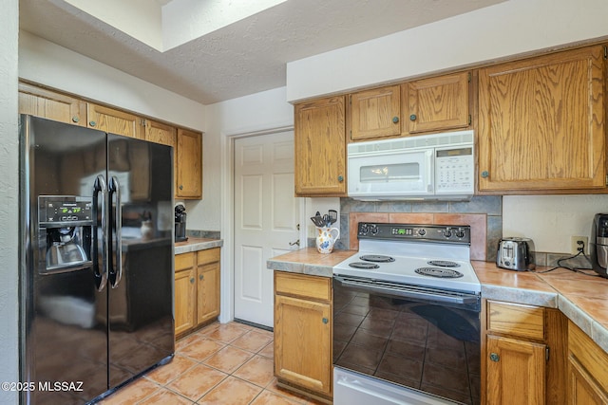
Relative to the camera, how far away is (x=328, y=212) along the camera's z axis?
226cm

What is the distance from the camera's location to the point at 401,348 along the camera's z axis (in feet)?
4.64

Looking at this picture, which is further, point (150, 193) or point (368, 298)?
point (150, 193)

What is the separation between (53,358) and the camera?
1433 mm

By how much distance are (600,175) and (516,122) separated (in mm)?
457

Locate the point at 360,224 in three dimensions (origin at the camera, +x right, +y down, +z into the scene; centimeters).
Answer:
(44, 17, 207)

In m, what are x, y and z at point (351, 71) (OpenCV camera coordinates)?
(0.33, -0.91, 1.86)

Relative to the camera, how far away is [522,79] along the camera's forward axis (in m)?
1.46

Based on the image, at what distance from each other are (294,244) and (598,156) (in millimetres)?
2078

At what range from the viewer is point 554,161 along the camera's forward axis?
1410mm

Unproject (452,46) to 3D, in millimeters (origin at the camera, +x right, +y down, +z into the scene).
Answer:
(880, -922, 1579)

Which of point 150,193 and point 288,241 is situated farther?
point 288,241

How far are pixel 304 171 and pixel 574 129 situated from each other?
155cm

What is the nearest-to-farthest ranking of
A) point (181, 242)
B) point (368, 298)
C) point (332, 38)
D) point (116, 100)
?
1. point (368, 298)
2. point (332, 38)
3. point (116, 100)
4. point (181, 242)

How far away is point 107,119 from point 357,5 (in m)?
2.03

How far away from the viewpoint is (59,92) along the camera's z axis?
72.7 inches

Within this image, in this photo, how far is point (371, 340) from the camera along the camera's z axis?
1487 mm

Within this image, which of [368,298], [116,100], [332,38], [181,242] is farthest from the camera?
[181,242]

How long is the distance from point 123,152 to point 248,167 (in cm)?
124

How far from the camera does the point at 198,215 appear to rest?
304cm

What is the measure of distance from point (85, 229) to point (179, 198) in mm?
1257

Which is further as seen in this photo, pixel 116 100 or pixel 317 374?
pixel 116 100

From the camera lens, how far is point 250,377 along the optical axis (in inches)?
76.4
